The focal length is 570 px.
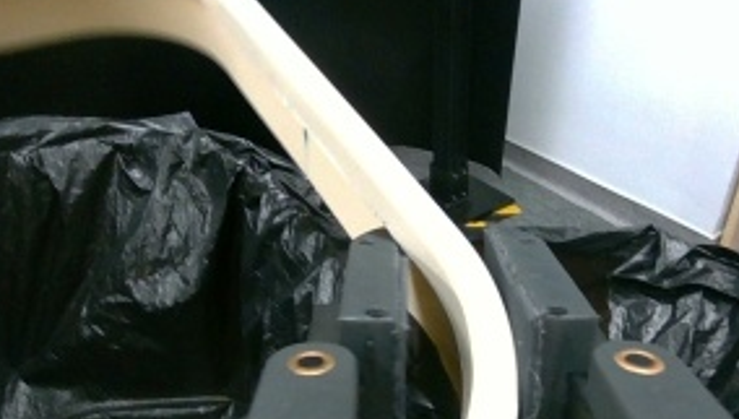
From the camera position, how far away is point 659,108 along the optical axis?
1.488m

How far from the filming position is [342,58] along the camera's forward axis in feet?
5.298

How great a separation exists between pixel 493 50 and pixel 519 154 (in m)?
0.527

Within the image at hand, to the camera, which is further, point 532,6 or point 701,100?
point 532,6

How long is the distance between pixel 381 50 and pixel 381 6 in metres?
0.122

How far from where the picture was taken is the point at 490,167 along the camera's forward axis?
1.755 metres

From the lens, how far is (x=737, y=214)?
1.413 m

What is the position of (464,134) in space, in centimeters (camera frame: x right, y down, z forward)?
(29.0, -22.7, 171.3)

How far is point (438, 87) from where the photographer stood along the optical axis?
1.660 metres

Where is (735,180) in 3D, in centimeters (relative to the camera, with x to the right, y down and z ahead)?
(92.4, -7.3, 138.4)

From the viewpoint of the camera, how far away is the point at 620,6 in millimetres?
1480

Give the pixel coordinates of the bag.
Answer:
[40,248]

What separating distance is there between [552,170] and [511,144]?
8.09 inches

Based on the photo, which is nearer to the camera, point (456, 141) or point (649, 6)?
point (649, 6)

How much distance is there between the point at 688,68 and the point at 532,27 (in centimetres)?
52.0

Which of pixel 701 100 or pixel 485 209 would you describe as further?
pixel 485 209

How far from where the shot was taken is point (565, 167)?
1830mm

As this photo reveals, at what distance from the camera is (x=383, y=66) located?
5.533 ft
